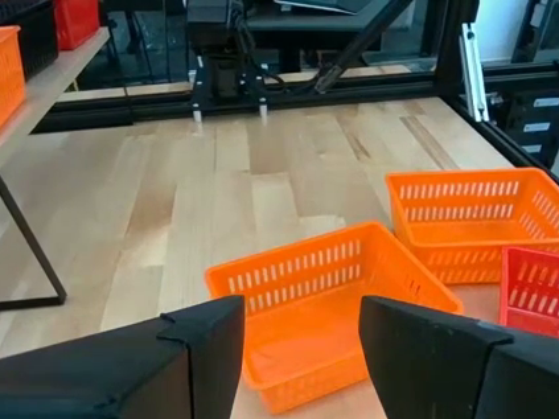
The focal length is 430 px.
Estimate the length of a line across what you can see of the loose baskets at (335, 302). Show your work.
Actual size ≈ 11.8 cm
Edges: (310, 238), (366, 378)
Size in pixels = √((366 - 310)² + (378 - 238)²) = 151 px
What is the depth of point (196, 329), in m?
0.071
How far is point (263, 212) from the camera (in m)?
0.490
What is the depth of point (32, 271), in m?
0.435
